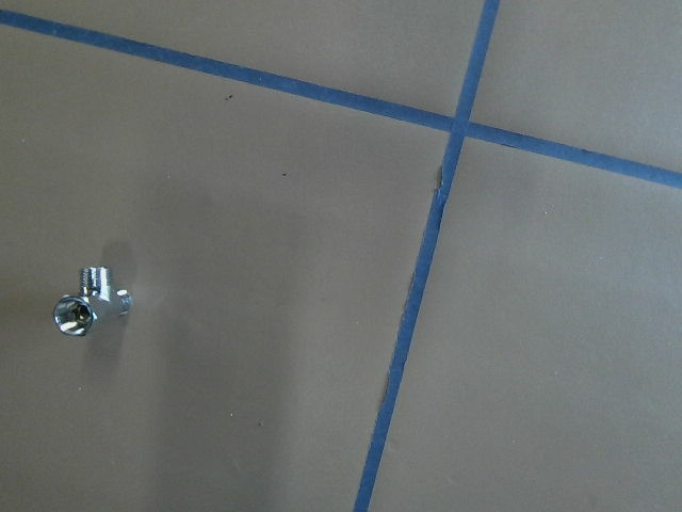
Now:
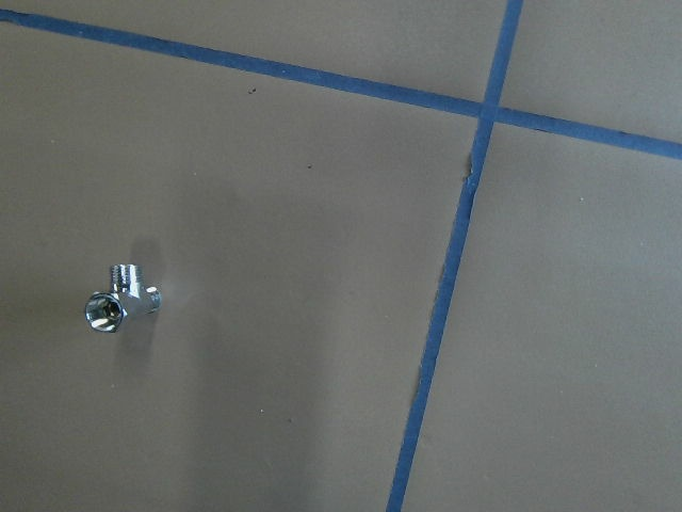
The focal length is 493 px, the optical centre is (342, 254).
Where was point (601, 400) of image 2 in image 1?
[560, 406]
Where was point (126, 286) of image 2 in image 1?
[96, 289]
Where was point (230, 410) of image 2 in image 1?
[200, 413]
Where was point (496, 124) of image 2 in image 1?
[466, 138]
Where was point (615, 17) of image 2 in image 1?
[581, 40]
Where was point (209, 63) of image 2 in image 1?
[186, 68]
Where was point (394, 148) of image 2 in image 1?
[368, 159]
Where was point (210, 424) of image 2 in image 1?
[179, 427]
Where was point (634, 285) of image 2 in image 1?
[593, 296]
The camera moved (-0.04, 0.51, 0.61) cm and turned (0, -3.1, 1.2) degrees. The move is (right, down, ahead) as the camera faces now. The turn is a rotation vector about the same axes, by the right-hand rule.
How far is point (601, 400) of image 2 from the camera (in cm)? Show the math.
In image 1: (560, 406)
Lens distortion: small
With the camera's turn undone = (560, 406) rotated by (0, 3.1, -1.2) degrees = (596, 405)
Disparity in x = 596 - 601 = -5 px, too small to triangulate
Depth ≈ 33.5 cm
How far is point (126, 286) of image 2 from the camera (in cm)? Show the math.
In image 1: (96, 289)
Lens distortion: small
With the camera's turn undone = (96, 289) rotated by (0, 3.1, -1.2) degrees = (129, 293)
Disparity in y = 293 - 286 = 7 px, too small to triangulate
Depth ≈ 31.7 cm
